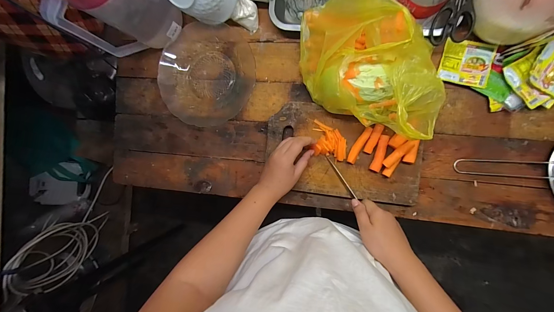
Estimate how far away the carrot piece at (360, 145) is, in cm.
47.7
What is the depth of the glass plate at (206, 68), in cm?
53.5
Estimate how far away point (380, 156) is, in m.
0.461
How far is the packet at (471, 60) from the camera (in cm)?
45.4
